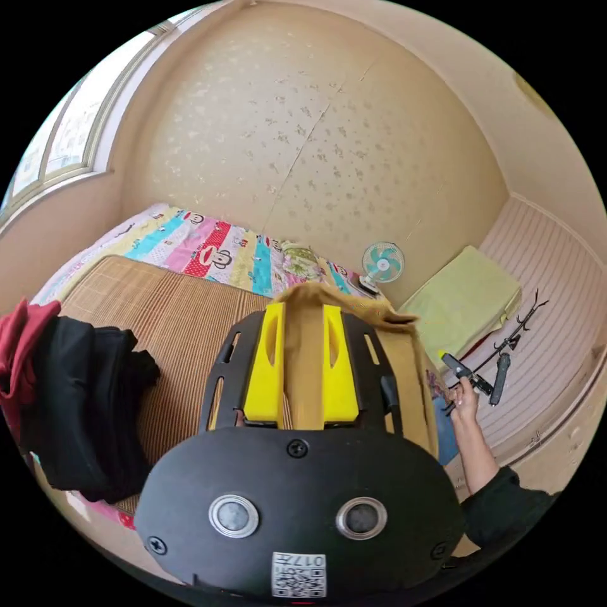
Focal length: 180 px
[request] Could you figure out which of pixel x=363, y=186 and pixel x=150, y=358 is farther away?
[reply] pixel x=363, y=186
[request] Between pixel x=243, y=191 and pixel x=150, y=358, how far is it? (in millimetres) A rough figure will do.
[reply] approximately 1334 mm
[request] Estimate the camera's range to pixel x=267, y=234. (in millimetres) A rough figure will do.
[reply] approximately 1437 mm
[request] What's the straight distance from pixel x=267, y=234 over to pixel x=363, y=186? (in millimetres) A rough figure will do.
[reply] approximately 924 mm
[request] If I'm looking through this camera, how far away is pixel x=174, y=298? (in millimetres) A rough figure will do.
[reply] approximately 578 mm
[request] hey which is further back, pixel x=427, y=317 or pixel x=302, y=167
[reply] pixel x=427, y=317
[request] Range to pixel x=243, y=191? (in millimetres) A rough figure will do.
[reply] approximately 1167 mm
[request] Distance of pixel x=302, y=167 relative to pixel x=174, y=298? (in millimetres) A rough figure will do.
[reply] approximately 1268 mm
